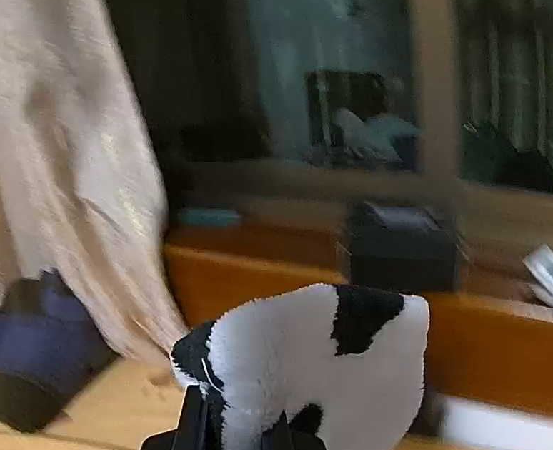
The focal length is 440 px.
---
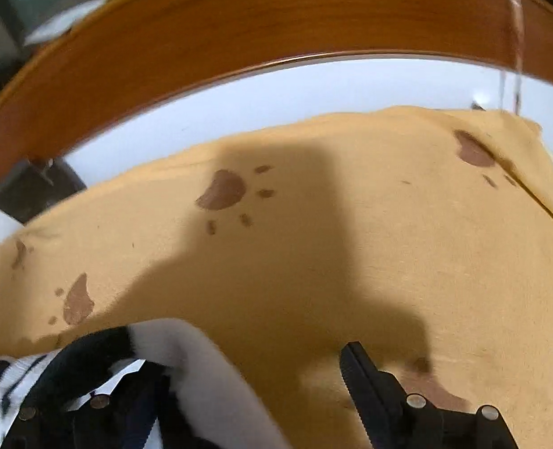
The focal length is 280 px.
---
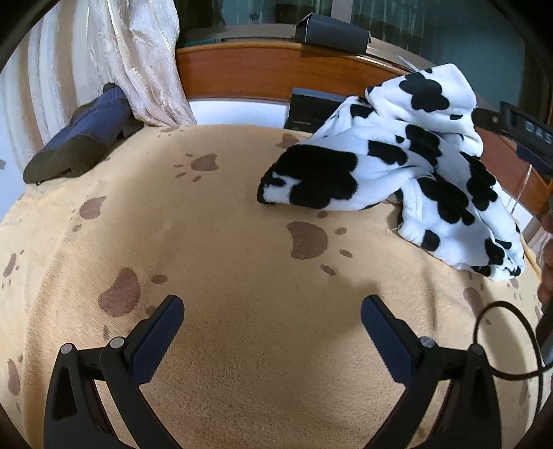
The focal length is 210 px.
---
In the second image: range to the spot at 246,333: 0.14m
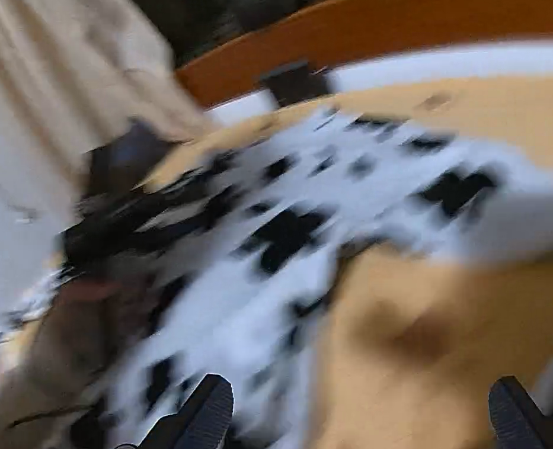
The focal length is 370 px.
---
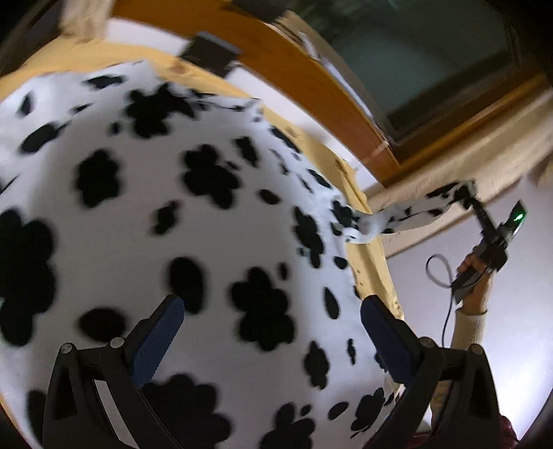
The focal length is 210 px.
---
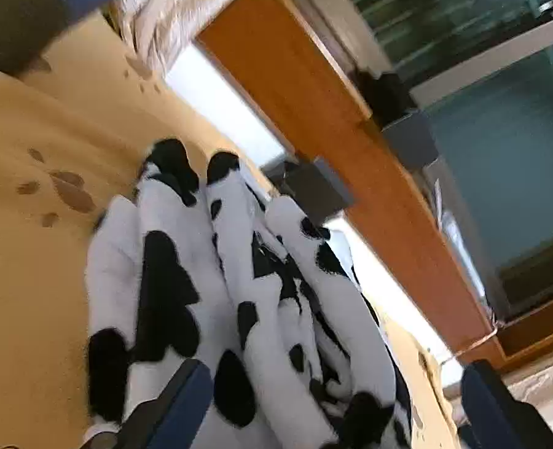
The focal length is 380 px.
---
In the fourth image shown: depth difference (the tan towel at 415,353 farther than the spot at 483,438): 0.05m
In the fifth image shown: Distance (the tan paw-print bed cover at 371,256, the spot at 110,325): 0.51m
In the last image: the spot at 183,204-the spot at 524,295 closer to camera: the spot at 183,204
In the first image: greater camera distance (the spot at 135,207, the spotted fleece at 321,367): the spot at 135,207
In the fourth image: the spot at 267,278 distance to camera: 0.27m
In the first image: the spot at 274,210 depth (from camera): 0.54m
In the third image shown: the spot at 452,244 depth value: 0.17m
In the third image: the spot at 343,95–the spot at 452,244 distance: 0.28m
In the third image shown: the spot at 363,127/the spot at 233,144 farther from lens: the spot at 233,144
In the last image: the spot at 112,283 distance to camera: 0.20m
